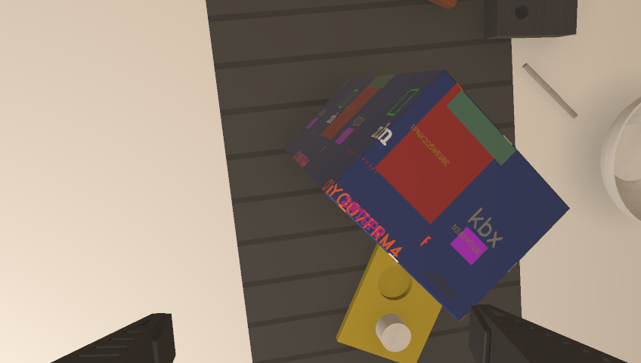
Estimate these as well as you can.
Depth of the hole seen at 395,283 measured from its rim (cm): 0.7 centimetres
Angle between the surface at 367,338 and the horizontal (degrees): 0°
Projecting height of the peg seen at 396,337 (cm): 2.1 centimetres
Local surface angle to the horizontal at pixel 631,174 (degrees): 0°
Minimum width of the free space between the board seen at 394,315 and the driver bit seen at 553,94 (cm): 16.4 centimetres
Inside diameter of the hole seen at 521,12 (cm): 1.2 centimetres
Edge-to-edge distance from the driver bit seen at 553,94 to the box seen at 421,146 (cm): 11.7 centimetres
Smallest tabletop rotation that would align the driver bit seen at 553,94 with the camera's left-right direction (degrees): 41°
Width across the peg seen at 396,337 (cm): 2.6 centimetres
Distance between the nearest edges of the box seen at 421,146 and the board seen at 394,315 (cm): 1.7 centimetres
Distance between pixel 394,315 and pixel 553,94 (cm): 24.3 centimetres
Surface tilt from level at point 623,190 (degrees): 47°
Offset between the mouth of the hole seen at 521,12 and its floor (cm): 1.3 centimetres
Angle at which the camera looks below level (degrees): 77°
